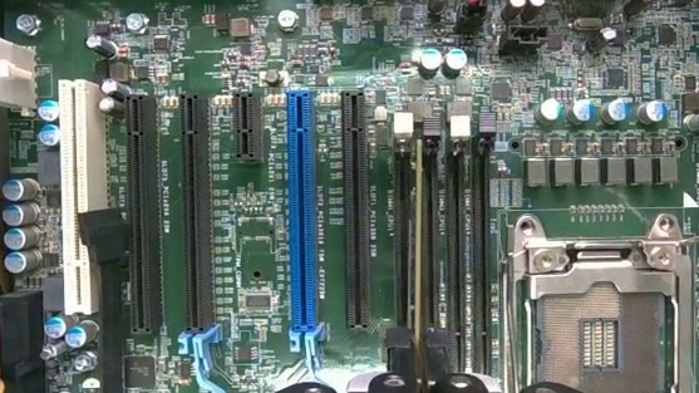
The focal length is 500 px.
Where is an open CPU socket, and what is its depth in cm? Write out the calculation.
Location: (596, 325)
Edges: (512, 322), (692, 322)
Apparent span = 692 − 512 = 180 px
Real span ≈ 7.3 cm
Depth = focal length × real span / apparent span = 500 × 7.3 / 180 = 20.3 cm
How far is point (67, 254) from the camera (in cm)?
17.8
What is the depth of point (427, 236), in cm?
19.4
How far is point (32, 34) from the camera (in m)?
0.190
